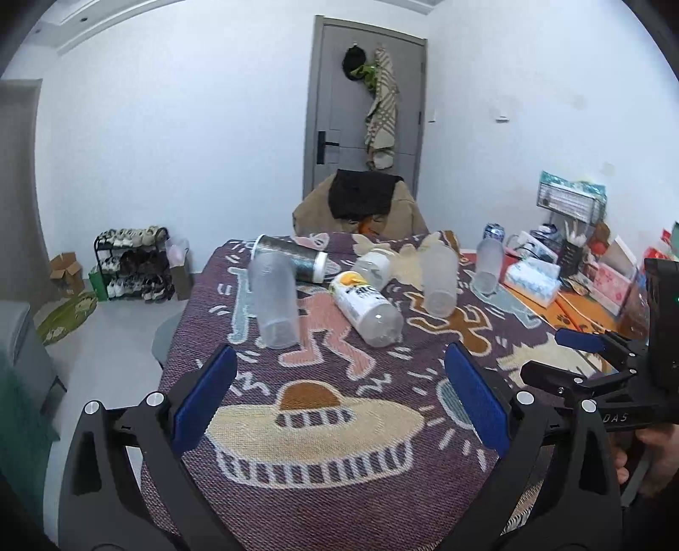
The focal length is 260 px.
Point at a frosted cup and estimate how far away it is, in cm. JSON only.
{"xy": [270, 270], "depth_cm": 39.0}
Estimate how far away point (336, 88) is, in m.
1.492
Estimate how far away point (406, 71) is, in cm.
150.9
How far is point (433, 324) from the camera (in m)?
0.408
